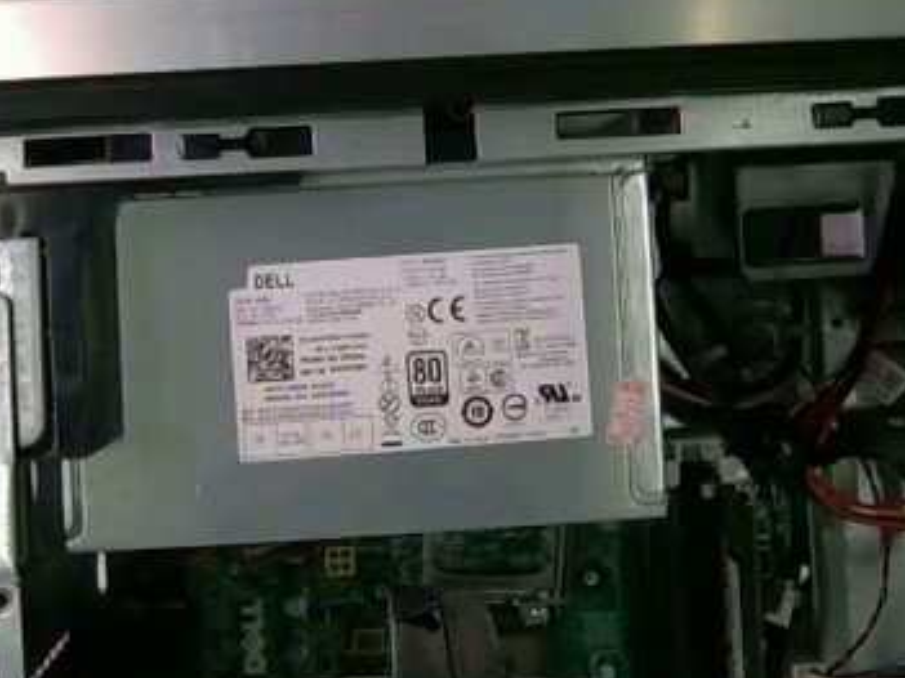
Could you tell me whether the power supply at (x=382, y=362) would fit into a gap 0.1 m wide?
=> Yes
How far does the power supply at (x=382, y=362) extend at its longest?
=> 0.116 m
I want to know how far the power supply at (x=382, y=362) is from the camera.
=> 0.223 m
